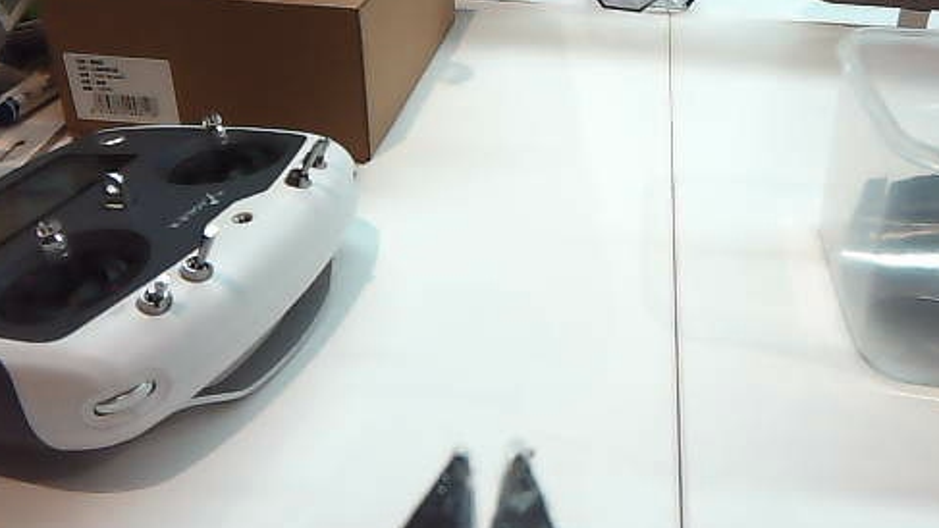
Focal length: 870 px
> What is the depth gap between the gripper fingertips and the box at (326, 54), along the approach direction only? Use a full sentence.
The box at (326, 54) lies ahead of the gripper tips, along the gripper axis, by 34.6 cm.
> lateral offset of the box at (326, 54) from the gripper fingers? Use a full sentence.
Lining my fingers up with the box at (326, 54) takes a sideways move of 12.2 cm left.
